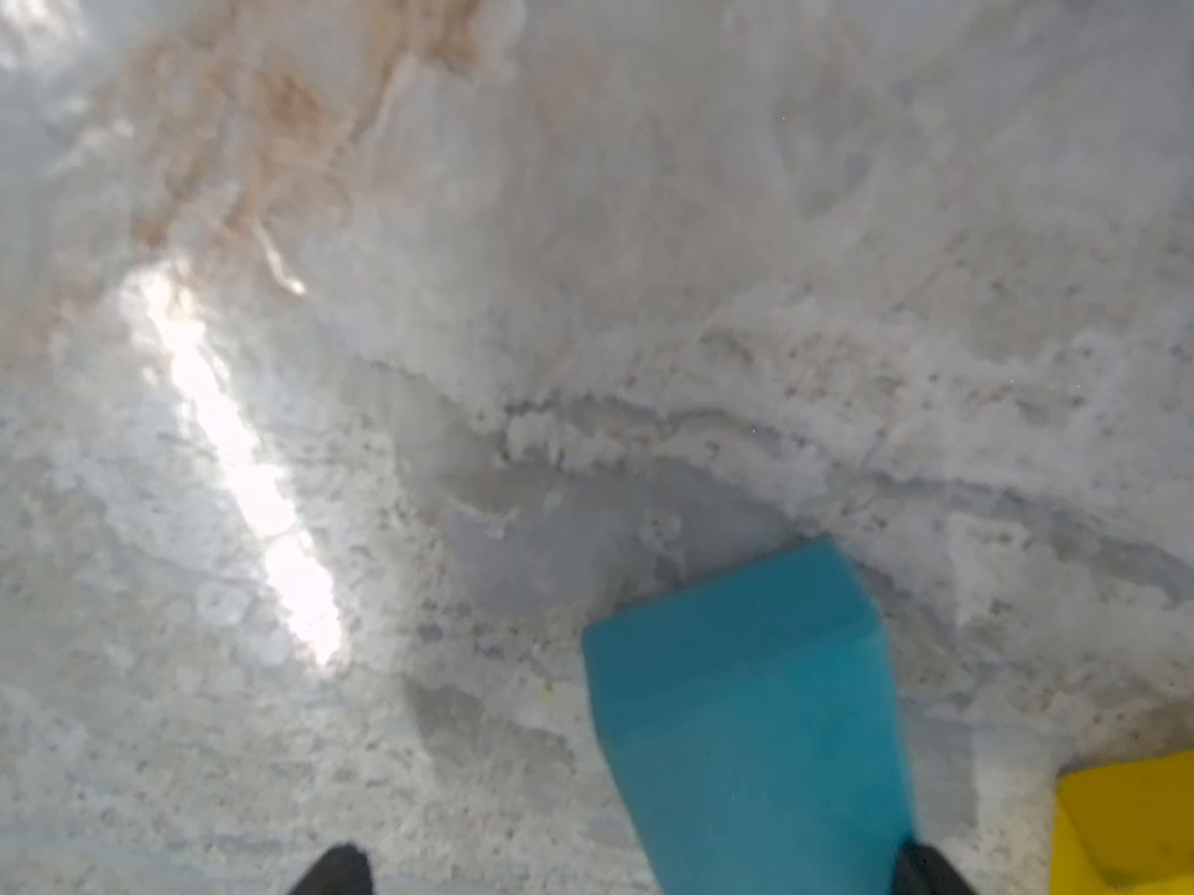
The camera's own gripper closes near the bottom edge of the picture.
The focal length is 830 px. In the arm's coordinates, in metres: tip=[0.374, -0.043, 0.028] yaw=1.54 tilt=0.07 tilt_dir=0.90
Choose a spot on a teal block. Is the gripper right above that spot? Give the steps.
Teal block: pixel (752, 781)
Spot straight below the gripper: (637, 874)
Error right in the picture ≈ 0.011 m
Error up in the picture ≈ 0.019 m
Picture right, in the arm's axes = (cos(yaw), sin(yaw)) = (cos(1.54), sin(1.54)) = (0.031, 1.000)
Picture up, in the arm's axes = (-sin(yaw), cos(yaw)) = (-1.000, 0.031)
Move = error right * picture right + error up * picture up = 0.011 * (0.031, 1.000) + 0.019 * (-1.000, 0.031) = (-0.019, 0.012) m
Target = tip + move = (0.374, -0.043) + (-0.019, 0.012) = (0.355, -0.031) m
Distance to move = sqrt((-0.019)^2 + 0.012^2) = 0.022 m
Lined up (within 0.02 m)? 0.022 >= 0.02, so no
